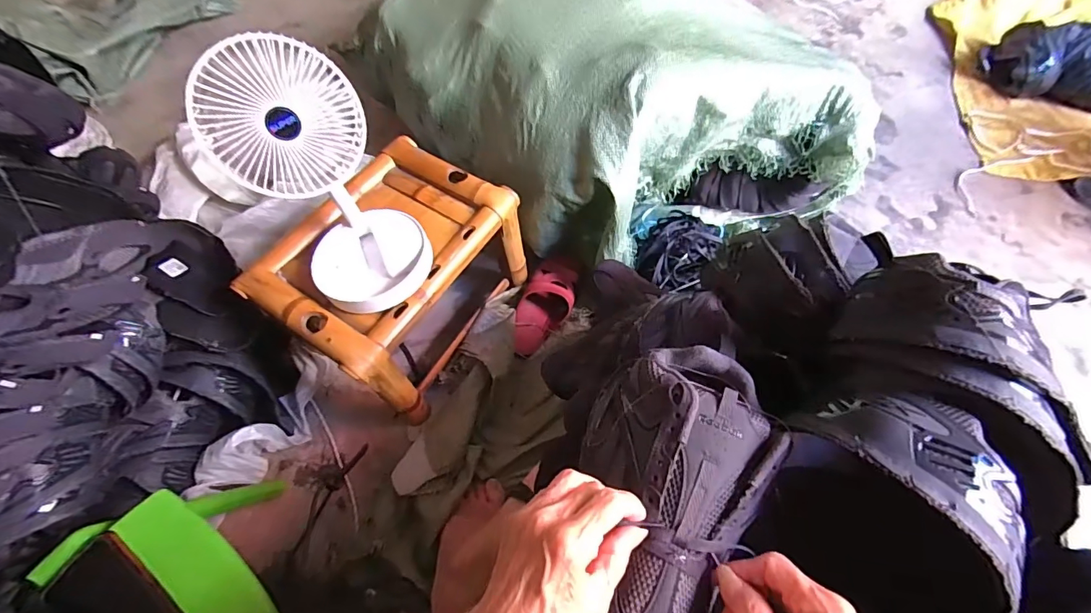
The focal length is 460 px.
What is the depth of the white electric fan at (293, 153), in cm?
55.9
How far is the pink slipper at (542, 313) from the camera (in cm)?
86.9
